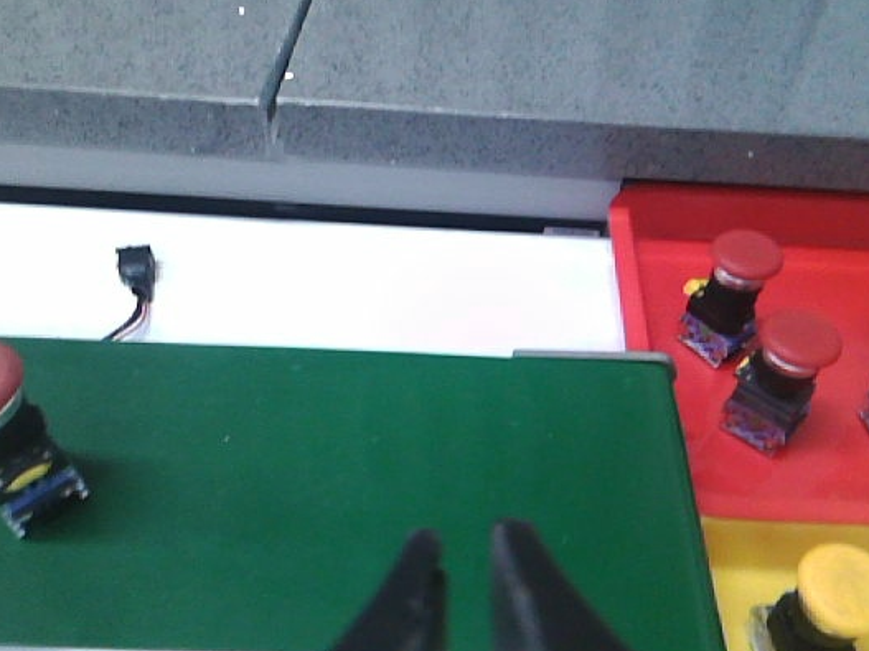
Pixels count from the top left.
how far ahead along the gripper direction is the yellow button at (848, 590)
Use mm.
160 millimetres
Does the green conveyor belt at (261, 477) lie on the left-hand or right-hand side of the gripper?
left
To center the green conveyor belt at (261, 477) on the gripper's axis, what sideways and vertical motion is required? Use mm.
left 89 millimetres, down 91 millimetres
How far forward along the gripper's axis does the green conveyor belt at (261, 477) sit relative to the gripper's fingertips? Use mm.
203 millimetres
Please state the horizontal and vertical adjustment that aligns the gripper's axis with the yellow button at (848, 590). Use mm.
right 139 millimetres, down 115 millimetres
